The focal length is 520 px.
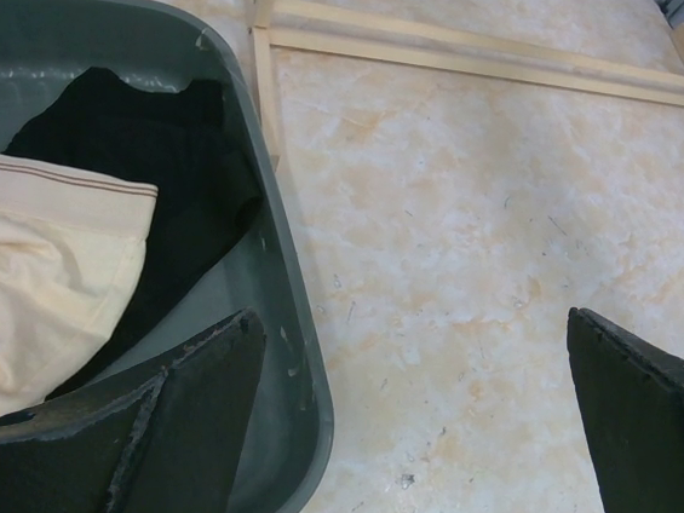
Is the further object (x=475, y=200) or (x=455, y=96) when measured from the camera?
(x=455, y=96)

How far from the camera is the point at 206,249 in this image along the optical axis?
35.6 cm

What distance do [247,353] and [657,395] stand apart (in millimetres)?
97

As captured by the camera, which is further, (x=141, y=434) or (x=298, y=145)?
(x=298, y=145)

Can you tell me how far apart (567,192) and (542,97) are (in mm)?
123

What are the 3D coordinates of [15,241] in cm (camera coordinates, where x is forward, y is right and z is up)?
(30.5, -17.3, 0.8)

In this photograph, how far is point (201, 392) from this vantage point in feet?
0.37

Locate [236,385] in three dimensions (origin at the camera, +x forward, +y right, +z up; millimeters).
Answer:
(133, -25, -32)

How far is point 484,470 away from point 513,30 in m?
0.48

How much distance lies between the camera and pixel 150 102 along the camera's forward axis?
393 millimetres

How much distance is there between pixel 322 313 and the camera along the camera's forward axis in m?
0.38

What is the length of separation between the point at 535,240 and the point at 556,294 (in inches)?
2.12

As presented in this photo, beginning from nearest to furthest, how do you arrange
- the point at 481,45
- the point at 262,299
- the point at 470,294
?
the point at 262,299 < the point at 470,294 < the point at 481,45

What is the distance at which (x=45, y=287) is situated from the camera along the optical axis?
308 millimetres

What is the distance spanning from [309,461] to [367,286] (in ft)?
0.49

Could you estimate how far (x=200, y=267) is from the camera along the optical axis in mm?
355

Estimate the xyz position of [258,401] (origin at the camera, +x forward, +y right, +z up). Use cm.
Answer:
(33.4, -5.0, -9.0)

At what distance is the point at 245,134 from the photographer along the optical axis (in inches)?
13.91

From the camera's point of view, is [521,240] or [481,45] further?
[481,45]

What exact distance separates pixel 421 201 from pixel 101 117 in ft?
0.79

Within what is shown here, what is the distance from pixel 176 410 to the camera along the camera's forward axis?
10.1cm

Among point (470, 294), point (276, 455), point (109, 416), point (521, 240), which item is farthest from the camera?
point (521, 240)

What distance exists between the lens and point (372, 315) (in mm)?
386
